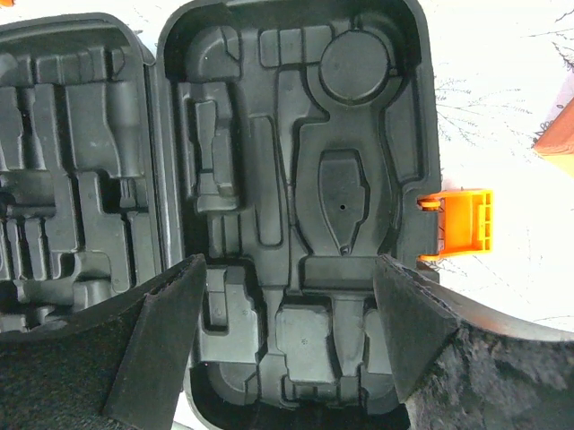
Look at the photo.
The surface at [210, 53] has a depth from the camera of 21 centimetres.
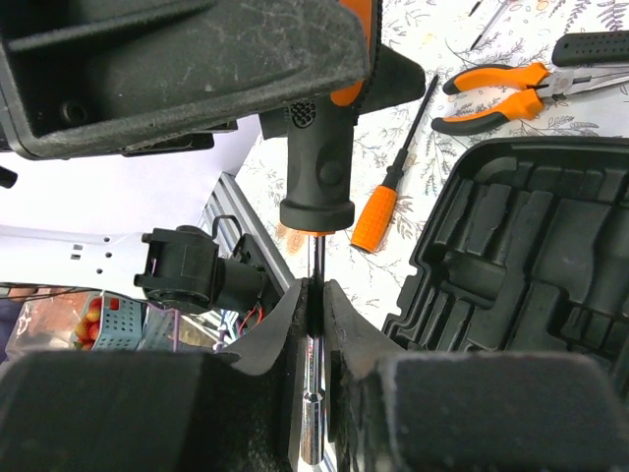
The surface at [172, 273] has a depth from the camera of 40 centimetres.
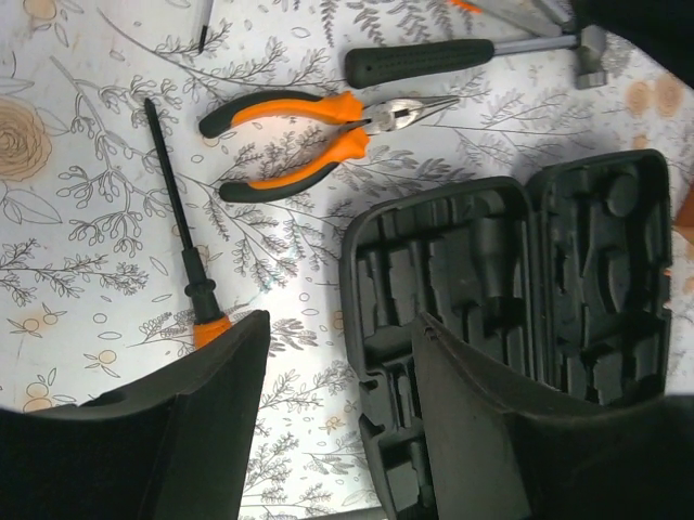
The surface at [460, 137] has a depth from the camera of 30 centimetres.
